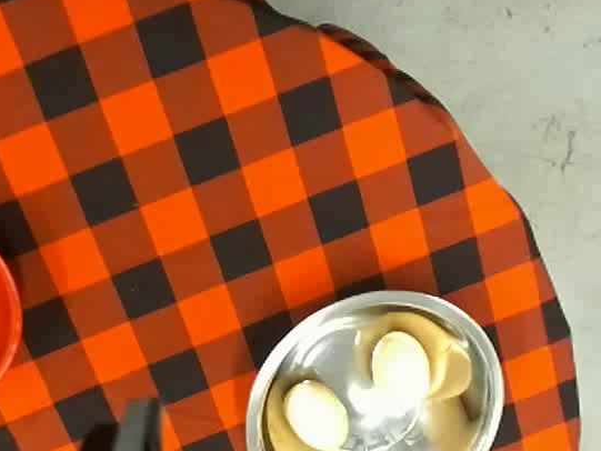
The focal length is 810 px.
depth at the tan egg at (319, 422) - 65.9 centimetres
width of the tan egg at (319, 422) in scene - 4.4 centimetres
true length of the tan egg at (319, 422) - 6.2 centimetres
